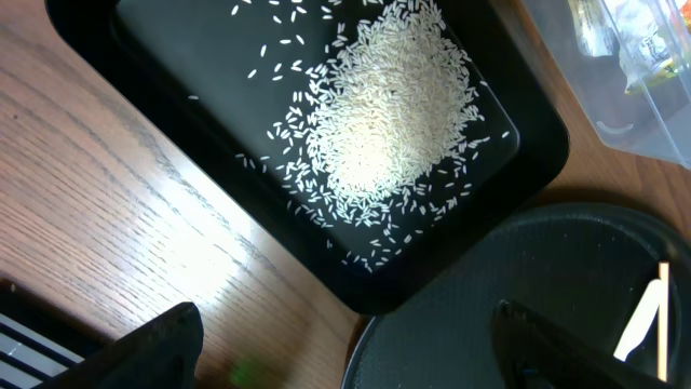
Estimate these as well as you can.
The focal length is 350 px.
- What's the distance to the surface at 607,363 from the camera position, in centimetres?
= 6.1
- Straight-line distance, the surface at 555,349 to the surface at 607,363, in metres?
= 0.009
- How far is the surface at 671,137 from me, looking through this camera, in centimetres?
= 22.3
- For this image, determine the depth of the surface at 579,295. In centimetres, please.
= 32.0
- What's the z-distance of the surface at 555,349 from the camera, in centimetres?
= 6.8
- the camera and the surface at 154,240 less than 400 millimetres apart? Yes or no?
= Yes.
